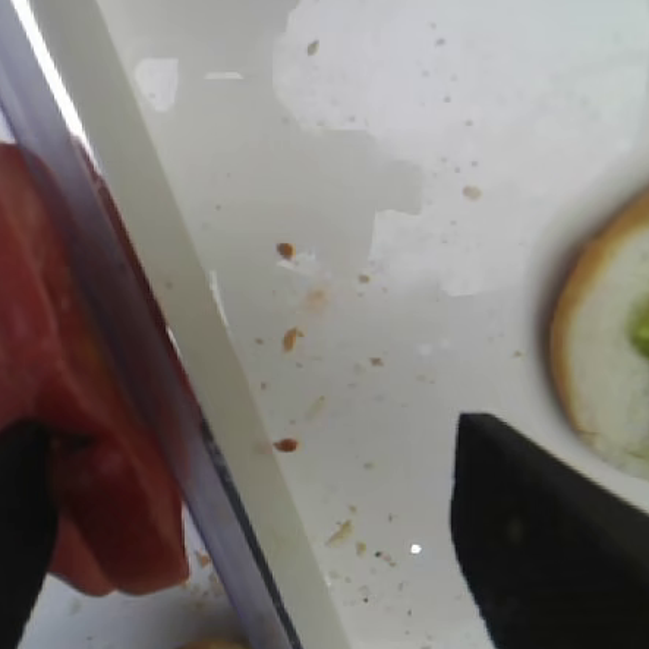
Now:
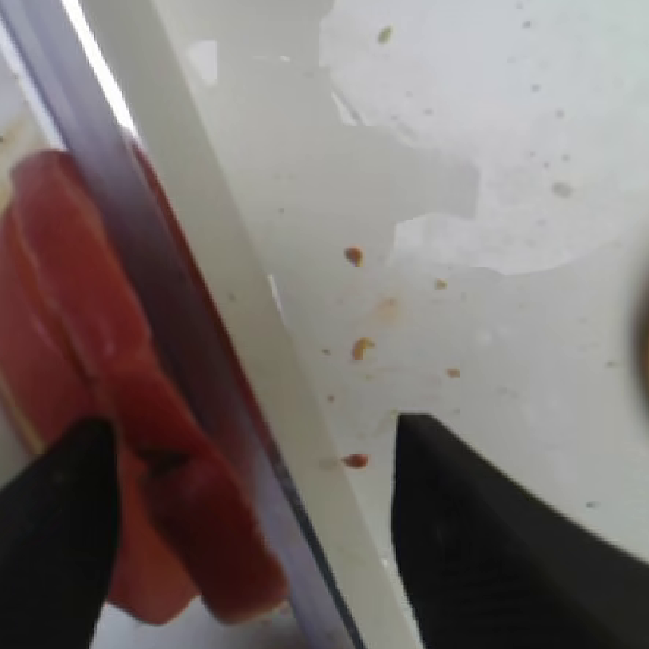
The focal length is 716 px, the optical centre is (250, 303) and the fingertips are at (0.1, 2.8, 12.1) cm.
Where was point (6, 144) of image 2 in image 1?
out of view
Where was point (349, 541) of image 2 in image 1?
[279, 523]
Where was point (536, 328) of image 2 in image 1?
[451, 321]
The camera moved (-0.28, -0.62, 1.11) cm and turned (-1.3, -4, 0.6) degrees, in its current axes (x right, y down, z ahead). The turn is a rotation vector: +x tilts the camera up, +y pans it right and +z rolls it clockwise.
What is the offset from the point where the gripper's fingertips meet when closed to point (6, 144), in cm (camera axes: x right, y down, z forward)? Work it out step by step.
In image 1: out of view, so can't triangulate
Estimated depth ≈ 15.2 cm
Right of the camera = (x - centre x) * depth / focal length = (6 - 250) * 15.2 / 716 = -5.2 cm
Down from the camera = (y - centre y) * depth / focal length = (144 - 303) * 15.2 / 716 = -3.4 cm
Offset = (right, down, depth) - fingertips = (-5.2, -3.4, 15.2) - (0.1, 2.8, 12.1) = (-5.3, -6.2, 3.1) cm
Between the fingers? no
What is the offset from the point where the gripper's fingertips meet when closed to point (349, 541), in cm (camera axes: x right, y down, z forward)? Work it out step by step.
In image 1: (279, 523)
Lens distortion: small
Corrected for the turn = (279, 523) rotated by (1.3, 4, -0.6) degrees = (331, 506)
Shift in y = 506 - 541 = -35 px
Pixels from centre = 506 - 303 = 203 px
Depth = (focal length * move down - pixels from centre * move ahead) / shift = (716 * (-0.62) - 203 * 1.11) / (-35) = (-443.92 - 225.33) / (-35) = -669.25 / (-35) = 19.1 cm
Right of the camera = (x - centre x) * depth / focal length = (349 - 250) * 19.1 / 716 = 2.6 cm
Down from the camera = (y - centre y) * depth / focal length = (541 - 303) * 19.1 / 716 = 6.3 cm
Offset = (right, down, depth) - fingertips = (2.6, 6.3, 19.1) - (0.1, 2.8, 12.1) = (2.5, 3.5, 7.0) cm
Between the fingers? no
